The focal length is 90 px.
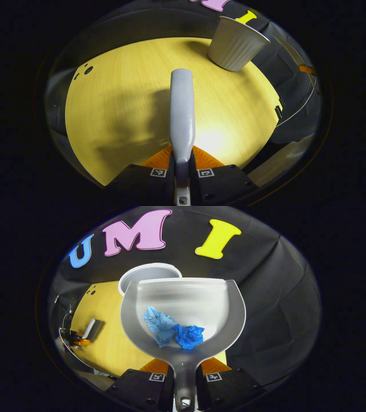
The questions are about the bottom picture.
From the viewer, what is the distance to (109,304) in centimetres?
46.3

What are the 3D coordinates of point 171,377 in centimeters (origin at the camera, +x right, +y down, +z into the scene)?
(-1.2, 7.5, 6.8)

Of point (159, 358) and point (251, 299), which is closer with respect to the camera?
point (159, 358)

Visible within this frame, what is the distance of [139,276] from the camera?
0.33 m

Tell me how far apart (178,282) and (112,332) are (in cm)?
46.6

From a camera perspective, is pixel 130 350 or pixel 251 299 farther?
pixel 251 299

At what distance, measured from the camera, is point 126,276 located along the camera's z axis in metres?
0.28

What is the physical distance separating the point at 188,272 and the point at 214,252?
0.721 feet

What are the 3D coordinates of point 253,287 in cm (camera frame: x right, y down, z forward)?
(42.7, -16.5, 41.9)

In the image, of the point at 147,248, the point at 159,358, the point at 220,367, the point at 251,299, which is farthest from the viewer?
the point at 251,299

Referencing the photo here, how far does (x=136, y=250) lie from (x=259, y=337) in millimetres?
924

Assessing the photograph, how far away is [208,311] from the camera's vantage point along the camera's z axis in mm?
167

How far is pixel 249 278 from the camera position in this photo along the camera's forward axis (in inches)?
16.75

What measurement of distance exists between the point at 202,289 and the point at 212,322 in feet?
0.25

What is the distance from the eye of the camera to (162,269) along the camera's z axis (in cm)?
34.0

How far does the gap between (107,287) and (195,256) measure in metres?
0.72

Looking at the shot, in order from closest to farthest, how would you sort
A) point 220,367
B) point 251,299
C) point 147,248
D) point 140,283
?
1. point 220,367
2. point 140,283
3. point 147,248
4. point 251,299

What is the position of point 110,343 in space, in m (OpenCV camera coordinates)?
(-0.386, 0.190, 0.336)

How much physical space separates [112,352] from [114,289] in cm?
50.8

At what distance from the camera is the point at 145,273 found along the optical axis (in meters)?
0.34

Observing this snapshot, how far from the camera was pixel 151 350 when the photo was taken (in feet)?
0.38

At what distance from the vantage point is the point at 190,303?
0.558ft

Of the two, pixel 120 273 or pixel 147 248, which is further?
pixel 120 273
